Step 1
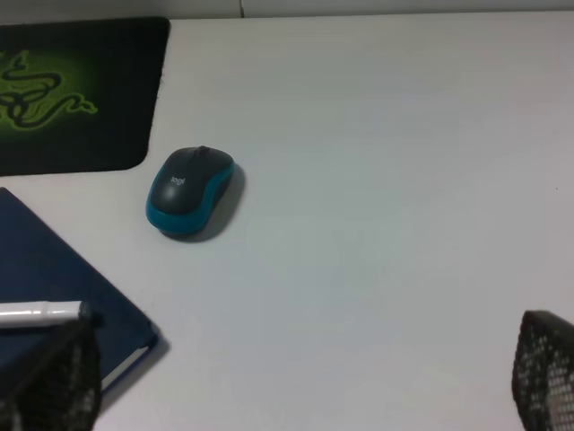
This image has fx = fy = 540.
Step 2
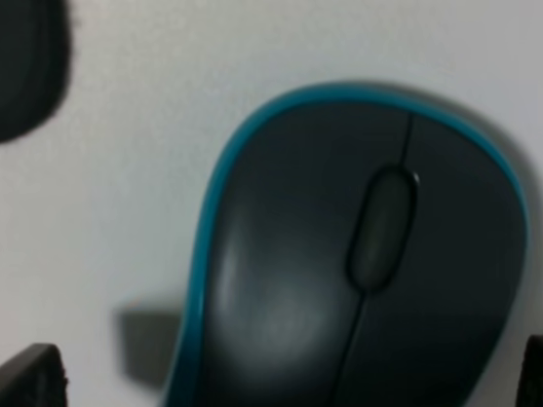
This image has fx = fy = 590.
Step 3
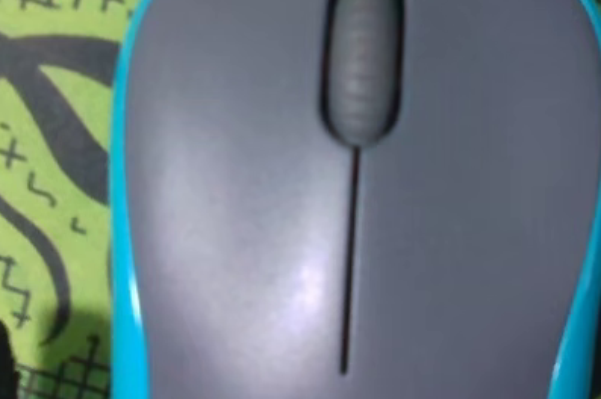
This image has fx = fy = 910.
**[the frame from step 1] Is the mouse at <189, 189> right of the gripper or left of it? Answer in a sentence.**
With the gripper as reference, the mouse at <189, 189> sits to the left.

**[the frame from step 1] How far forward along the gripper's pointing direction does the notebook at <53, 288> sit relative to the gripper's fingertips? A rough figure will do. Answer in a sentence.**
Ignoring sideways offset, the notebook at <53, 288> is ahead of the fingertips along the gripper's pointing direction by 26 centimeters.

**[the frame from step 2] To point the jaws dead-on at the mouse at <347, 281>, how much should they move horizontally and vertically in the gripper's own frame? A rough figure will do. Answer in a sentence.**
Aligning the claw with the mouse at <347, 281> in the gripper's frame takes 1 centimeter right and 3 centimeters up.

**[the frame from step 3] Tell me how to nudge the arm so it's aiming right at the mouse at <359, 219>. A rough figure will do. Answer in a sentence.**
In the plane at right angles to the fingers, the tool must move to align with the mouse at <359, 219> by 0 centimeters left and 3 centimeters up.

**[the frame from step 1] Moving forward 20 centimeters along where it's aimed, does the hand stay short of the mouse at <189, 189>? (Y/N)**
Y

